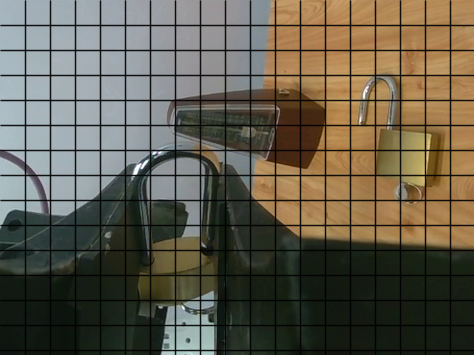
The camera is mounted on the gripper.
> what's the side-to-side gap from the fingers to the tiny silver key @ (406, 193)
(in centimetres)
22.0 centimetres to the right, more or less.
